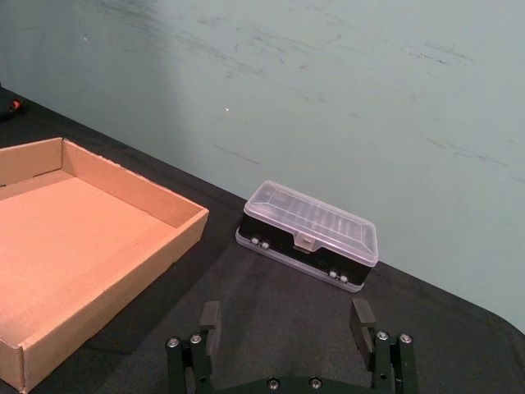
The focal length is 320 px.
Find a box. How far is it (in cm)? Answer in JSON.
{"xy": [301, 231], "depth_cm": 35.2}
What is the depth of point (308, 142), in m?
0.686
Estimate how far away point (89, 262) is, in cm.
28.2
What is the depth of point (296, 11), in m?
0.606
